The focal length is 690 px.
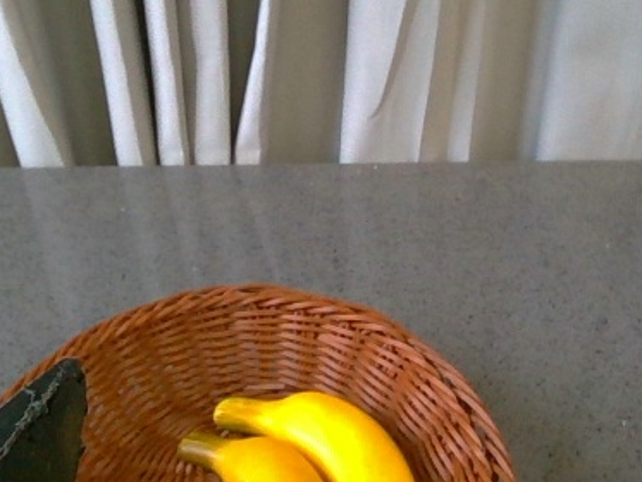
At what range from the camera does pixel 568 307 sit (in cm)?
46.6

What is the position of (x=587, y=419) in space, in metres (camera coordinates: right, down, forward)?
(0.150, 0.100, 0.387)

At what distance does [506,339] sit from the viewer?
17.34 inches

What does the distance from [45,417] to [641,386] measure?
396mm

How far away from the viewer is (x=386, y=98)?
1.938 feet

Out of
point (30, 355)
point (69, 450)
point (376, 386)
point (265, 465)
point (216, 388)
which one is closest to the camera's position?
point (69, 450)

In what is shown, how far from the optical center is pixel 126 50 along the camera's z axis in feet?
1.915

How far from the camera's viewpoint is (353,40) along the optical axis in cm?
56.6

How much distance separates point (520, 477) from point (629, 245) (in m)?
0.244

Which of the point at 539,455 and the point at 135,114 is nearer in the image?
the point at 539,455

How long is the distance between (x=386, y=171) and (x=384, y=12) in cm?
14.8

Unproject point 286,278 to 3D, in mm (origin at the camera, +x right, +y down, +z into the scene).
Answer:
(-25, 27, 501)

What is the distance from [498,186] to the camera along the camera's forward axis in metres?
0.600

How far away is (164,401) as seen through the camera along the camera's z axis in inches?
14.78

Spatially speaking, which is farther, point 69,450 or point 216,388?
point 216,388

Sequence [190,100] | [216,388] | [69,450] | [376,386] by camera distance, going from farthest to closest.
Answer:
[190,100]
[216,388]
[376,386]
[69,450]

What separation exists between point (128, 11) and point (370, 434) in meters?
0.419

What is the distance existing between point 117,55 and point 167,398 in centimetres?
33.4

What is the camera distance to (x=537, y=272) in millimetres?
497

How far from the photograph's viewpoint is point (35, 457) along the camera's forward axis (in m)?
0.083

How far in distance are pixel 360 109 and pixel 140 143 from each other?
20.8 cm

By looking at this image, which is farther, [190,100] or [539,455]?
[190,100]

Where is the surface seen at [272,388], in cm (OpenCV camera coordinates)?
(-2.7, 8.2, 38.5)
